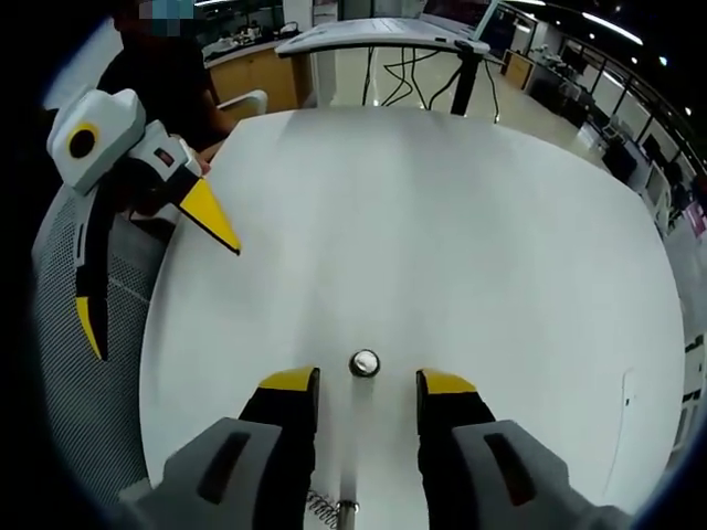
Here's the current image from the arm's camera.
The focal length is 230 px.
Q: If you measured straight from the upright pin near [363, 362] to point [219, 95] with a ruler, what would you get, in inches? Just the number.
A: 89.4
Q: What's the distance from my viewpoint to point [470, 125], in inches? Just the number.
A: 12.0
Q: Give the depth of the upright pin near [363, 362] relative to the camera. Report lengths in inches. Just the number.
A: 4.1
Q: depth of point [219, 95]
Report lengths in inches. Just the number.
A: 50.1
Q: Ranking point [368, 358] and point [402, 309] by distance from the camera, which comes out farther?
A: point [402, 309]
